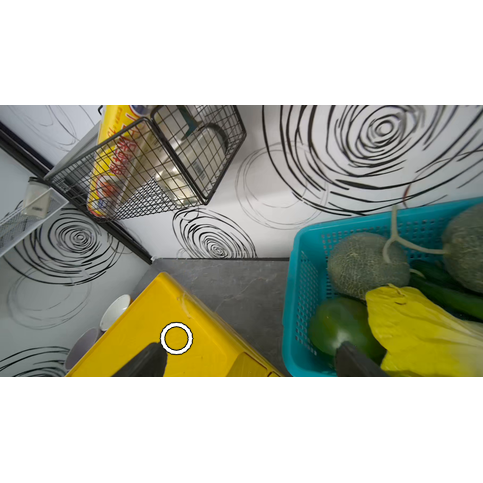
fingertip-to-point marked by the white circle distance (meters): 0.14
